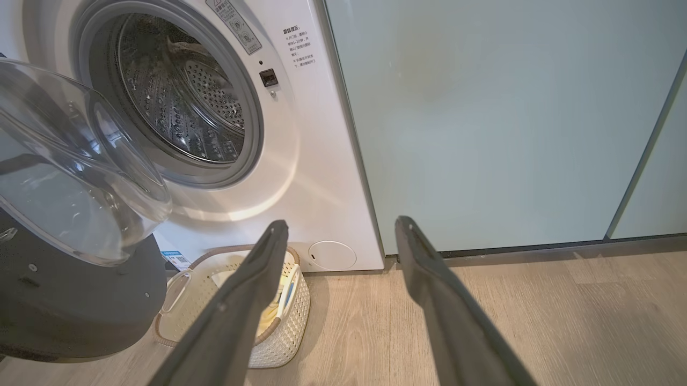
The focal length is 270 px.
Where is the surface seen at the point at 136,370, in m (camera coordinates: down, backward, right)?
(0.419, -0.588, -0.486)

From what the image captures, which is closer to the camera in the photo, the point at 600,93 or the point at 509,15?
the point at 509,15

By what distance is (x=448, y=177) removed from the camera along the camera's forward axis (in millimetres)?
414

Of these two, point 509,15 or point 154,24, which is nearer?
point 509,15

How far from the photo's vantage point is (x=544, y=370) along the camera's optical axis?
403 millimetres

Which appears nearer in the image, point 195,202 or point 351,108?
point 351,108

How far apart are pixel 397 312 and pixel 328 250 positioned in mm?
194

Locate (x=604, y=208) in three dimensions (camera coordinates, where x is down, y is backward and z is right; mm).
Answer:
(23, -418, 448)

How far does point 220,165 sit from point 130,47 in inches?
10.10

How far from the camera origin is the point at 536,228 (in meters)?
0.463

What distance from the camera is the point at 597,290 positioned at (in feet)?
1.556

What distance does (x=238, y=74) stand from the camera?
0.366 meters

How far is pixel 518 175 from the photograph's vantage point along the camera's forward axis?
1.304ft

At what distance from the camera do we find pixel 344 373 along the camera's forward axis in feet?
1.532

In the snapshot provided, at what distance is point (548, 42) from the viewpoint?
0.283 m

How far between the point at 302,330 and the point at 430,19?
56.5 centimetres

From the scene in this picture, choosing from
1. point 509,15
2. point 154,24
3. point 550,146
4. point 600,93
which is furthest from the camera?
point 154,24

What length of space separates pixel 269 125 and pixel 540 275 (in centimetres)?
61.4

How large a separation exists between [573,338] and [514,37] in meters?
0.498

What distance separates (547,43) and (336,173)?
0.322 meters

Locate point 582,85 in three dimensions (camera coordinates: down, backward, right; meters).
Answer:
(-0.137, -0.306, 0.303)

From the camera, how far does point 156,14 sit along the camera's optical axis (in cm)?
32.6

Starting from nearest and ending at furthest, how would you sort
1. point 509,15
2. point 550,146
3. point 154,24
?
point 509,15, point 550,146, point 154,24
